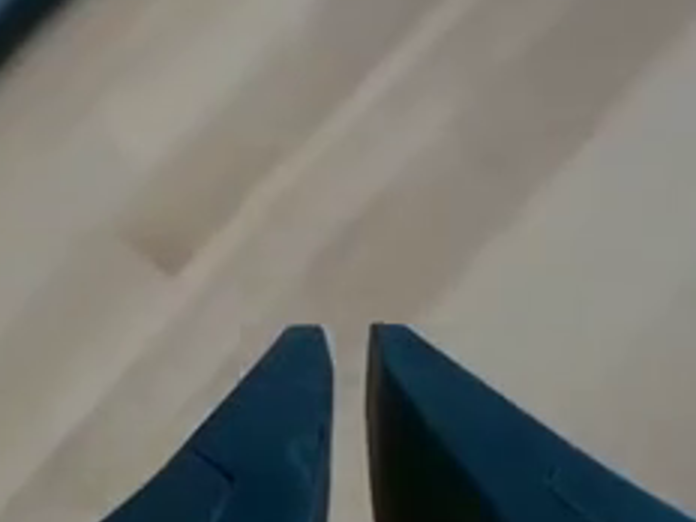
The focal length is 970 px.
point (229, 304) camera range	44 cm
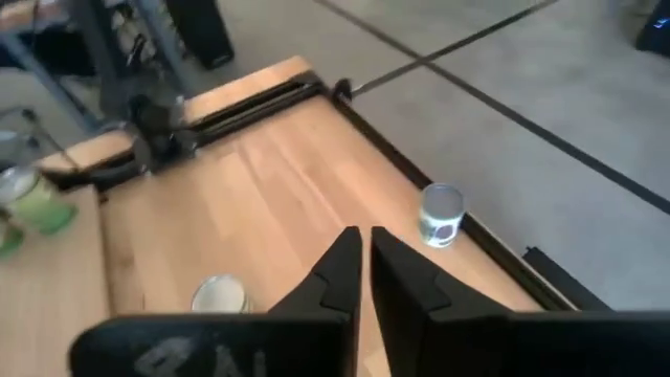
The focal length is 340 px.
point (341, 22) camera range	284 cm
